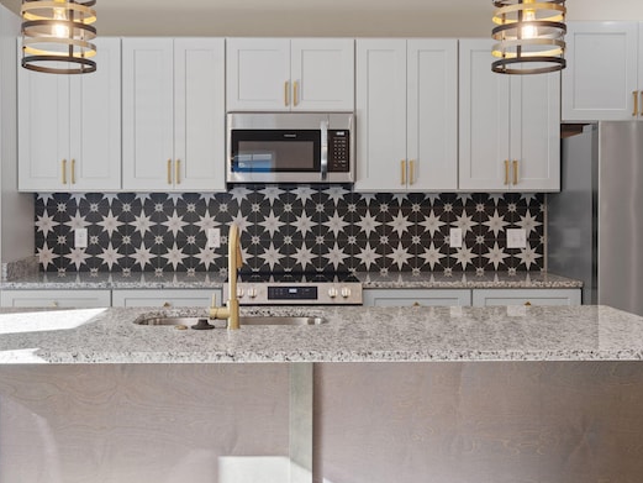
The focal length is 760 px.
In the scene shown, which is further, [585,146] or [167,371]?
[585,146]

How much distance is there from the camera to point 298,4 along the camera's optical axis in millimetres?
4823

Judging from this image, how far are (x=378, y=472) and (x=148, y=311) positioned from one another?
1092 mm

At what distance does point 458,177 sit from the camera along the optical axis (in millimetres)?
4511

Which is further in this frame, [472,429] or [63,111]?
[63,111]

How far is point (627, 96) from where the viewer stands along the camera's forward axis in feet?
14.7

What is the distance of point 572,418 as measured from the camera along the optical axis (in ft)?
7.61

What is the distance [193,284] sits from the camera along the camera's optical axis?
417cm

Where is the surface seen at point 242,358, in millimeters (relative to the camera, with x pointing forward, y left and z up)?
(2039, 214, -317)

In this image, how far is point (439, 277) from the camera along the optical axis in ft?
15.0

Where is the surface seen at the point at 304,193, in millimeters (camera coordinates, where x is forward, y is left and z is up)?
(4860, 112, 309)

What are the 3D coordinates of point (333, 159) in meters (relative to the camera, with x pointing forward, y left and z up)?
(4.44, -0.07, 0.48)

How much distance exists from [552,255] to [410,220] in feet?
2.97

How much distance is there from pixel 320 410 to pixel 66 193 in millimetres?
3103

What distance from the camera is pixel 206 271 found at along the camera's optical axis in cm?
483

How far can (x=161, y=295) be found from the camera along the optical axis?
4195mm

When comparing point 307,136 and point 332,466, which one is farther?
point 307,136

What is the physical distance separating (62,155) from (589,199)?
299 centimetres

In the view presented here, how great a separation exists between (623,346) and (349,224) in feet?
9.25

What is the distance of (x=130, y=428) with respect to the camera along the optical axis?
2.24 metres

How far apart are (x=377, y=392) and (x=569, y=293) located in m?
2.34
